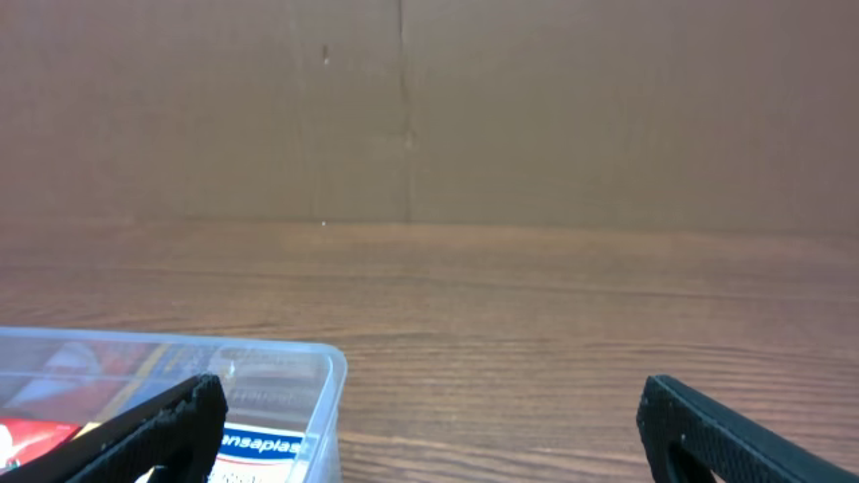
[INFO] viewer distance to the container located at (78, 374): 27.0 centimeters
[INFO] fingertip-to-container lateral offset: left: 21.8 centimeters
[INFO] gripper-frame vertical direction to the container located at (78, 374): down
